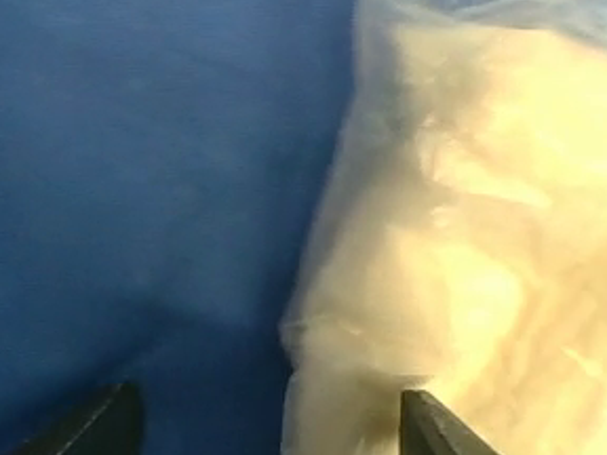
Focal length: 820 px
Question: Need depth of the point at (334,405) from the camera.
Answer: 0.136 meters from the camera.

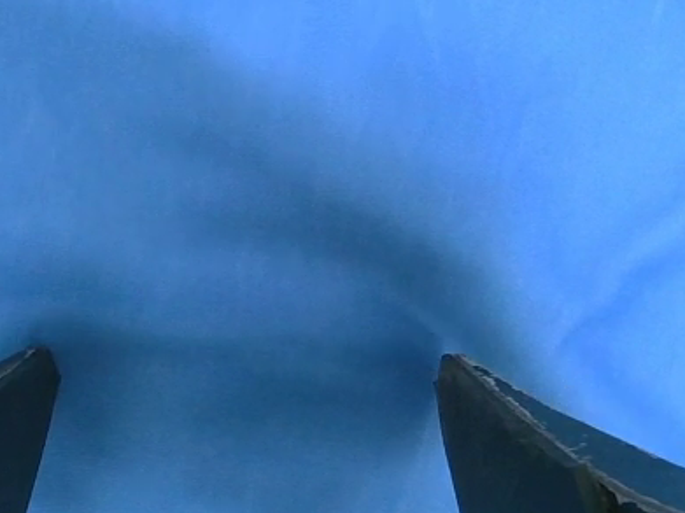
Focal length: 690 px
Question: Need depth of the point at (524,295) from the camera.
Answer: 0.153 meters from the camera.

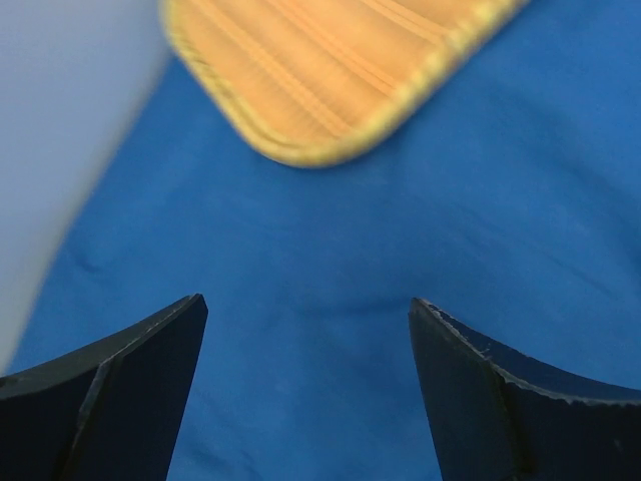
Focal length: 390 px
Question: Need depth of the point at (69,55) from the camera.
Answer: 0.249 meters from the camera.

